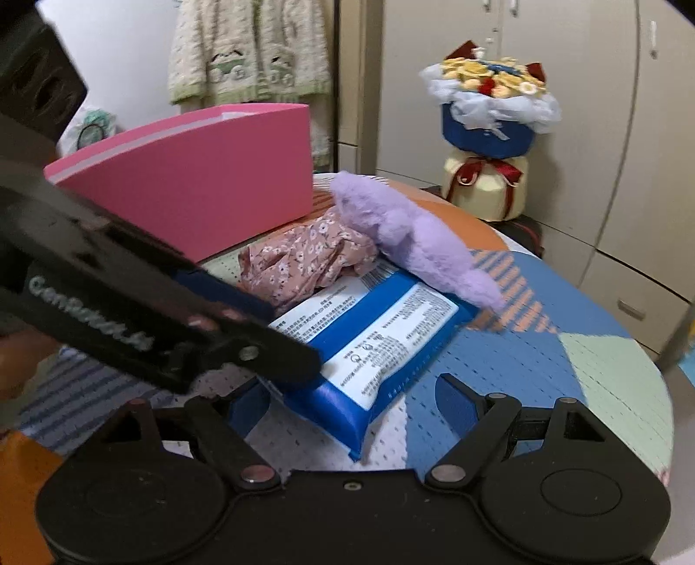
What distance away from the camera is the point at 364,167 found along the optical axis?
1.179 m

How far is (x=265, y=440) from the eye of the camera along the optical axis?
13.9cm

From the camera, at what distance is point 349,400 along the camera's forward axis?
13.3cm

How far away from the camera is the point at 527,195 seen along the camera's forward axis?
714 mm

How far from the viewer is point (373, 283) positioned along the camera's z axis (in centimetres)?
18.8

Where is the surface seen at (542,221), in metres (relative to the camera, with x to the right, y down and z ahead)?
(0.501, -0.225, 0.722)

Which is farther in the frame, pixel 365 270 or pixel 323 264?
pixel 365 270

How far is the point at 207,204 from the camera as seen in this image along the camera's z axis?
0.230 metres

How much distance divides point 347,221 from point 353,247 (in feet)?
0.059

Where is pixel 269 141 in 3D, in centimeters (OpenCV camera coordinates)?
(-6.9, -14.0, 24.0)

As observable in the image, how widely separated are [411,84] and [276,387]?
922 mm

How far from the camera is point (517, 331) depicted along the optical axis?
0.668 feet

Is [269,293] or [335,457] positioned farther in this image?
[269,293]

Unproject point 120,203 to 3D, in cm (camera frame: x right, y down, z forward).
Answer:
(-16.1, -7.3, 17.5)

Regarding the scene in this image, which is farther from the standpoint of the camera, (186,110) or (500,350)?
(186,110)

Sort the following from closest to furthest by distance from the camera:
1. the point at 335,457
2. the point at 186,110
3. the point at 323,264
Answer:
the point at 335,457 → the point at 323,264 → the point at 186,110

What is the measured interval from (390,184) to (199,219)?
27.8 cm

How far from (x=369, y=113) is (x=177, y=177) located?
1.074 meters

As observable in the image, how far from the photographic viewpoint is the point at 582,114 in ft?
1.661

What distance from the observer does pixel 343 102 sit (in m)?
1.039

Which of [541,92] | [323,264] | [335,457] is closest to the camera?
[335,457]

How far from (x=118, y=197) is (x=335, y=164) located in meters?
1.198

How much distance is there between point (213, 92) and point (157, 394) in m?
1.014
